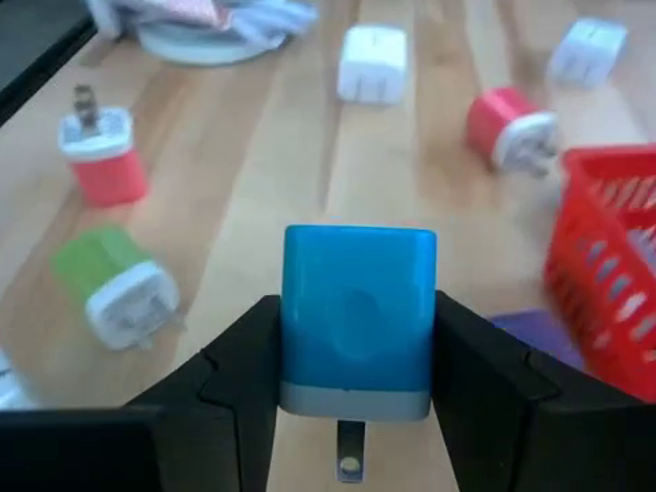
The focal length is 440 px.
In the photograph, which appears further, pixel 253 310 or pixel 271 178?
pixel 271 178

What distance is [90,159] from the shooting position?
0.612 feet

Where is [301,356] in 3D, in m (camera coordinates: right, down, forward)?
(-0.005, 0.022, 0.089)

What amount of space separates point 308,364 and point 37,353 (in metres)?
0.125

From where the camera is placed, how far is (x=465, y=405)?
7.8cm

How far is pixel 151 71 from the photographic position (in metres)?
0.285

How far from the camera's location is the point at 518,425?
62mm

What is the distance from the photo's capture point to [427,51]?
0.321 m

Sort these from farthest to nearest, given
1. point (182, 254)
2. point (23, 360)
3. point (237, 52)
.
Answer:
point (237, 52) → point (182, 254) → point (23, 360)

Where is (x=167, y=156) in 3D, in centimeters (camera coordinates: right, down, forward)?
(-8.5, -4.7, 23.2)

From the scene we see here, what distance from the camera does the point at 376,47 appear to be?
265 millimetres

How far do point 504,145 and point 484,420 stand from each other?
18.3cm

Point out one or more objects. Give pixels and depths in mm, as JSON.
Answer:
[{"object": "small blue plug block", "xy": [358, 323], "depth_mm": 89}]

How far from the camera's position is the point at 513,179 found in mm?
235

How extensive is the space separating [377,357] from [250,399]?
0.028 metres

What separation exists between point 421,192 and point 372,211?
0.030m

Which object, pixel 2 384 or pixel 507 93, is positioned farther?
pixel 507 93

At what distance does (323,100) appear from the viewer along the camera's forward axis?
27.4 cm
